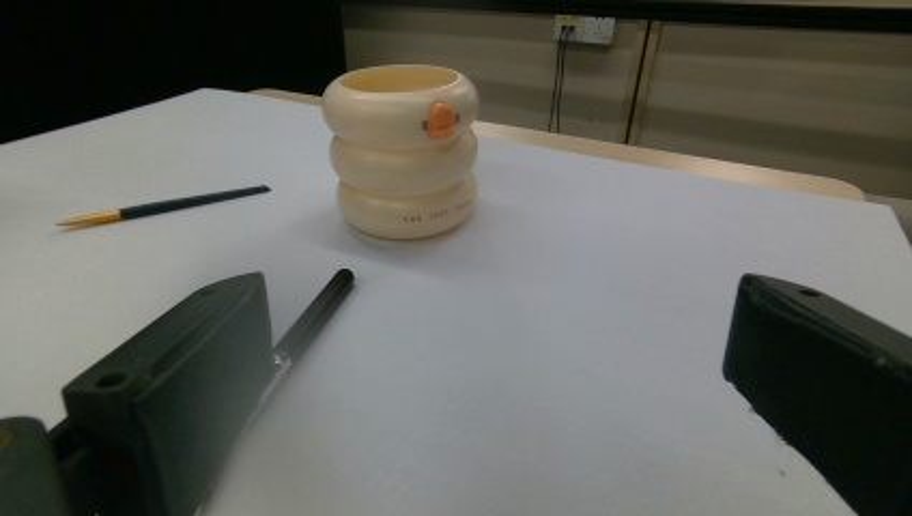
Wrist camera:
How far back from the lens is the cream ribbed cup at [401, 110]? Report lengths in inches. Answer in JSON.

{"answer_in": 11}

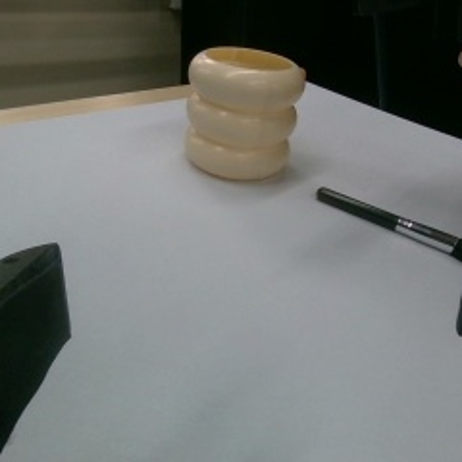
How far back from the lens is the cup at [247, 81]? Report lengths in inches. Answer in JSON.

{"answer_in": 13}

